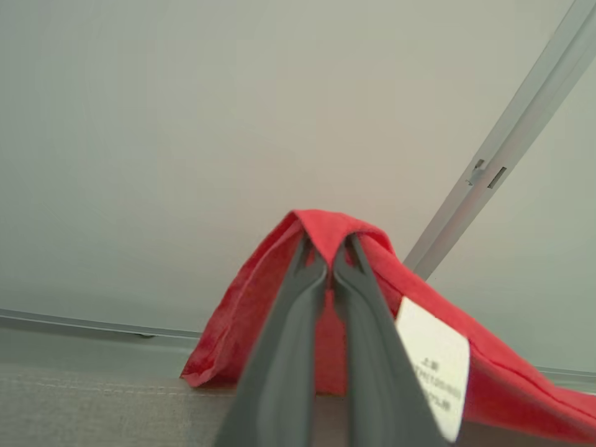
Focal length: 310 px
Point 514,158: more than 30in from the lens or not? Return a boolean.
false
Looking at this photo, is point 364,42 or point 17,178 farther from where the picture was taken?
point 17,178
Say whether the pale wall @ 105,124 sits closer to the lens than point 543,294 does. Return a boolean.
true
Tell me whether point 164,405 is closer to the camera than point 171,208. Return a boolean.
true
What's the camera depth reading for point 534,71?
12.7in
